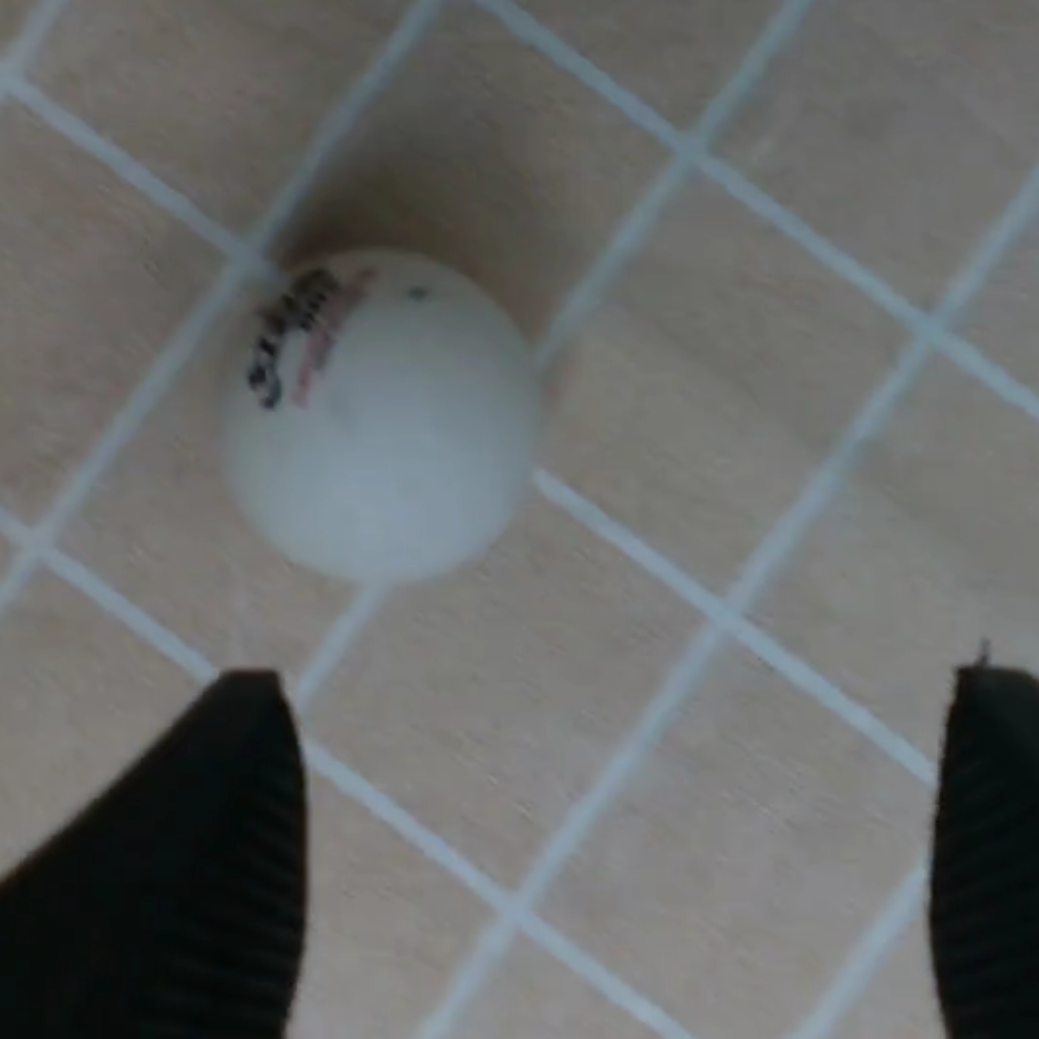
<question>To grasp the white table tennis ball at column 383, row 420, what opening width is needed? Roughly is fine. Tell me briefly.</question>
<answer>Just about 4 centimeters.</answer>
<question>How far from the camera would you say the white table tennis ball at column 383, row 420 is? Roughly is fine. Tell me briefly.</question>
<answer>The depth is 20 centimeters.</answer>
